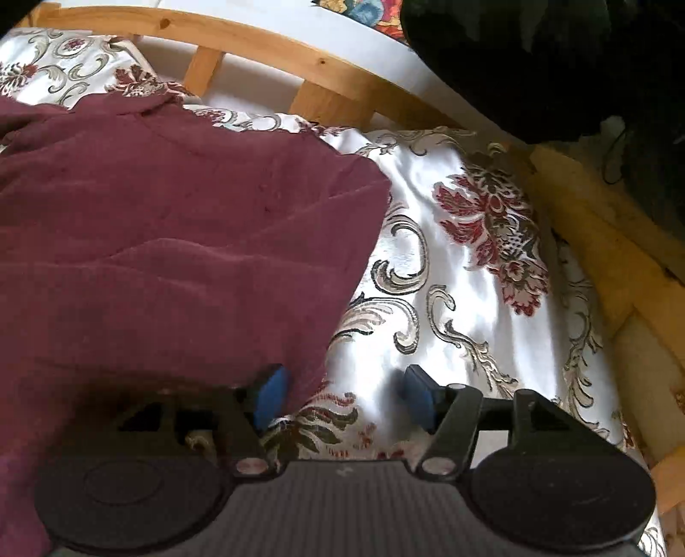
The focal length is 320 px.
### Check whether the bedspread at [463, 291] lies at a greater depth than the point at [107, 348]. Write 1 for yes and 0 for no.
1

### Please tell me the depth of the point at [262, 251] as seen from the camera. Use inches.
around 7.8 in

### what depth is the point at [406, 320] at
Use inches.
around 7.7 in

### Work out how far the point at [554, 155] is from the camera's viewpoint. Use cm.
around 39.6 cm

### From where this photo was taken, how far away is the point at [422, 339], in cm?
around 19.1 cm

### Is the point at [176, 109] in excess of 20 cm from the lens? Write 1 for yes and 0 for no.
1

